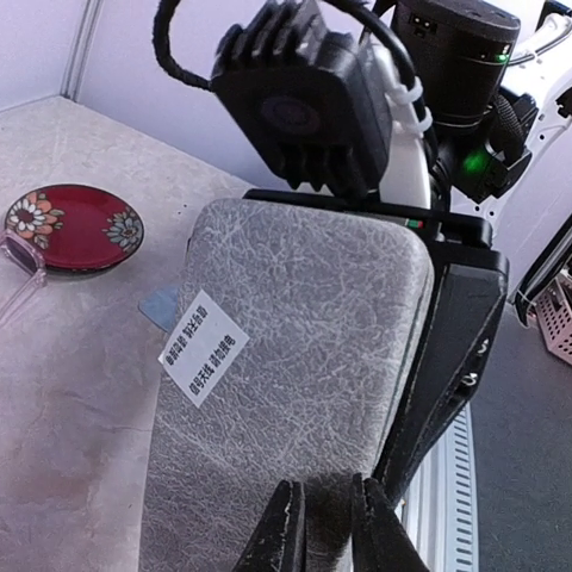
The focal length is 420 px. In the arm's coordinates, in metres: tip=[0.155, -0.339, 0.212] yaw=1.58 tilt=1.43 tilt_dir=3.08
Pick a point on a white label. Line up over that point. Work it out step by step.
White label: pixel (205, 342)
Where the gripper would land: (326, 495)
Error right in the picture ≈ -0.038 m
Error up in the picture ≈ 0.034 m
Picture right, in the arm's axes = (cos(yaw), sin(yaw)) = (cos(1.58), sin(1.58)) = (-0.009, 1.000)
Picture up, in the arm's axes = (-sin(yaw), cos(yaw)) = (-1.000, -0.009)
Move = error right × picture right + error up × picture up = -0.038 × (-0.009, 1.000) + 0.034 × (-1.000, -0.009) = (-0.034, -0.038) m
New position = tip + move = (0.155, -0.339) + (-0.034, -0.038) = (0.121, -0.377) m
Distance to move = √((-0.034)² + (-0.038)²) = 0.051 m
Lined up to begin with (within 0.02 m)? 0.051 ≥ 0.02, so no
